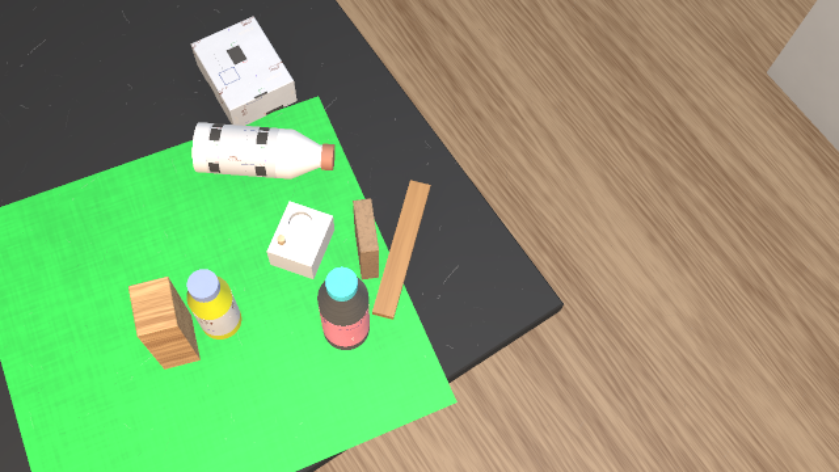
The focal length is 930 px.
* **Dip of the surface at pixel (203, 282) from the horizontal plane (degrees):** 0 degrees
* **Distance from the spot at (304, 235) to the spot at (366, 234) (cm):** 8.2 cm
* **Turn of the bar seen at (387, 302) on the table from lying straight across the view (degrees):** 76 degrees
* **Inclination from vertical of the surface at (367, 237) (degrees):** 90 degrees
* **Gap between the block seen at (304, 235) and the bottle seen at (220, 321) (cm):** 5.9 cm
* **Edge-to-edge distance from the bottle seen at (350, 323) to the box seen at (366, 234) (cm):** 3.2 cm
